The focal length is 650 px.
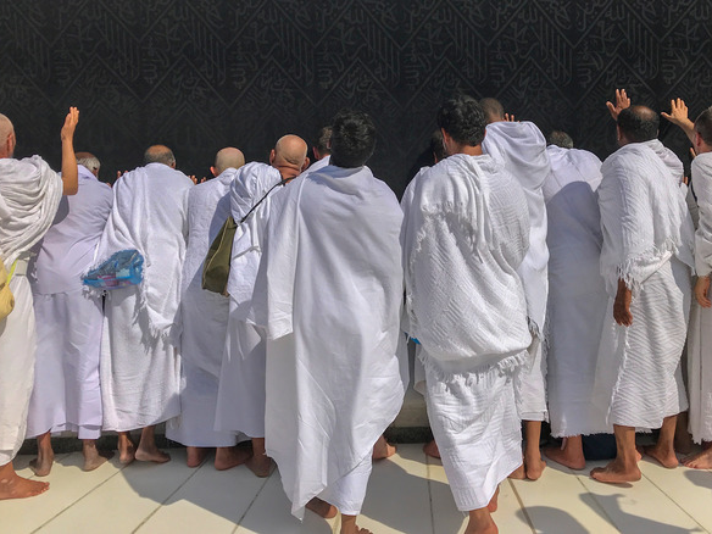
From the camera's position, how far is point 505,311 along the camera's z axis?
8.66 ft

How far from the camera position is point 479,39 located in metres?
4.51

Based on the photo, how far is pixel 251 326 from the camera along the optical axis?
129 inches

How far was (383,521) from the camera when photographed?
280 cm

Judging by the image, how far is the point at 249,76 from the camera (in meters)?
4.61

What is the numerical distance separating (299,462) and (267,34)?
312 cm

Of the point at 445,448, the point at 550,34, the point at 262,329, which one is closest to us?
the point at 445,448

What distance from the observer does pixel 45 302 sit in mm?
3491

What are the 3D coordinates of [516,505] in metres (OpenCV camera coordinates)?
(0.71, 1.06, 2.87)

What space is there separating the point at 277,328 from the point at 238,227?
0.80 meters

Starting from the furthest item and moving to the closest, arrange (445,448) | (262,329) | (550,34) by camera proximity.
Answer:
(550,34) → (262,329) → (445,448)

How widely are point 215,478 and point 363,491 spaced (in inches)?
41.0

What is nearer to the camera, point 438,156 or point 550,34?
point 438,156

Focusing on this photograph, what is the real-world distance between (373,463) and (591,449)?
1.13 m

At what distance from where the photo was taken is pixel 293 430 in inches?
107

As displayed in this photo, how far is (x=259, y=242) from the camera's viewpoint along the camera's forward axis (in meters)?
3.21

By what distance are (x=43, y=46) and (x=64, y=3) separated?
340 millimetres

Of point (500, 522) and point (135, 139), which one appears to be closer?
point (500, 522)

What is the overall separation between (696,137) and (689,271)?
0.70m

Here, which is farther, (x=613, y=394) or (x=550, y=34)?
(x=550, y=34)

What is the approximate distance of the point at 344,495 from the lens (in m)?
2.58

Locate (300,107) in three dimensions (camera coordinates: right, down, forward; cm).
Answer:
(-39, -112, 461)

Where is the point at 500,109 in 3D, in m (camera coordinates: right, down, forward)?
(0.75, -0.82, 3.35)
